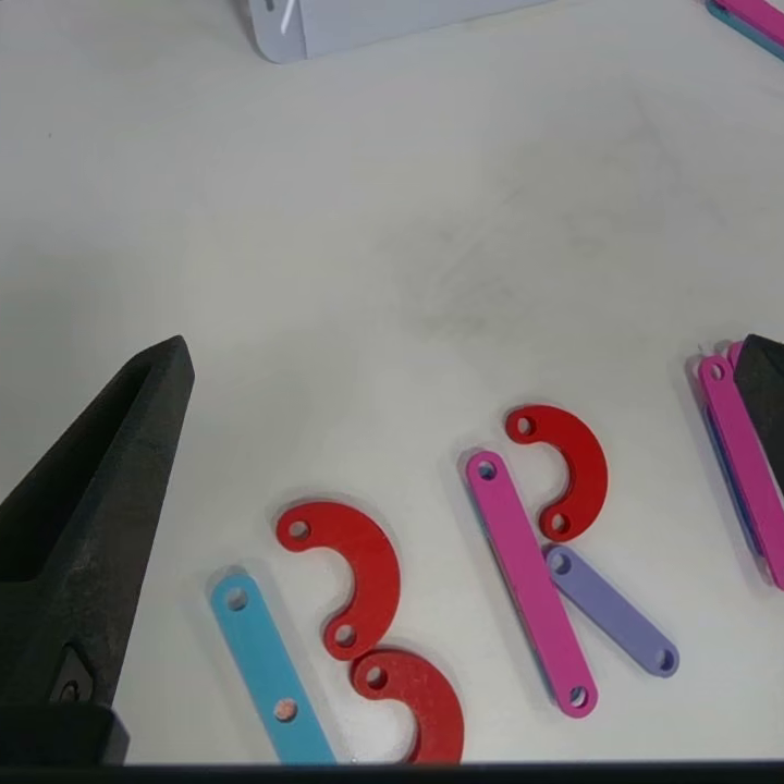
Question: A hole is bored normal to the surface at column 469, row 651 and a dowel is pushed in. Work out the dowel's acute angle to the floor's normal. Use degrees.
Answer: 0

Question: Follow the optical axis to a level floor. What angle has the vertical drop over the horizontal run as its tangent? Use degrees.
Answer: 73

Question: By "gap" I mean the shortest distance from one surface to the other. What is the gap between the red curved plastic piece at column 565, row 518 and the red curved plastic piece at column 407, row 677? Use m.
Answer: 0.084

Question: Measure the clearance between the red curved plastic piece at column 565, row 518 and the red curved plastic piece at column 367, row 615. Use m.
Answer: 0.075

